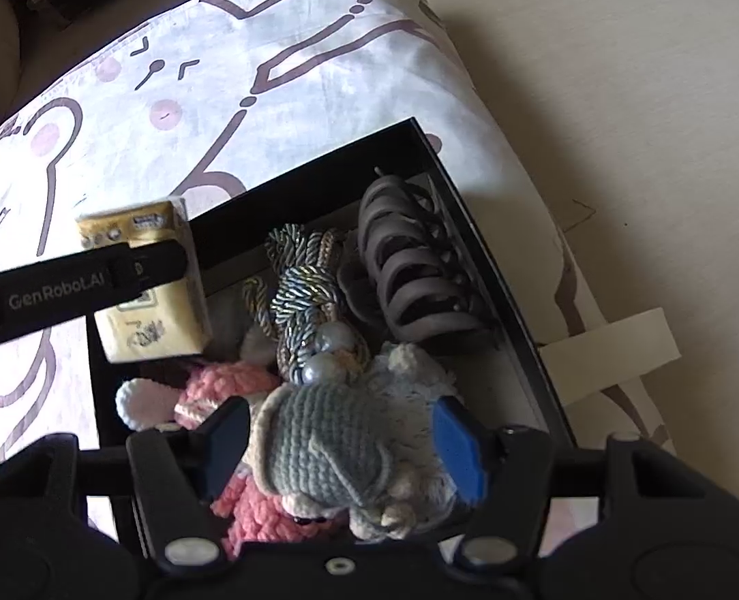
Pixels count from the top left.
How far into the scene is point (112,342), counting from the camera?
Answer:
20.6 cm
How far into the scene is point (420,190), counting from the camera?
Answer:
23.5 cm
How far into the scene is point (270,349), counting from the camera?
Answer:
25.4 cm
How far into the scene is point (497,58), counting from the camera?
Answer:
53.3 cm
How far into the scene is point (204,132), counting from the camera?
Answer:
36.3 cm
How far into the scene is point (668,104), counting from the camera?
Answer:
45.4 cm
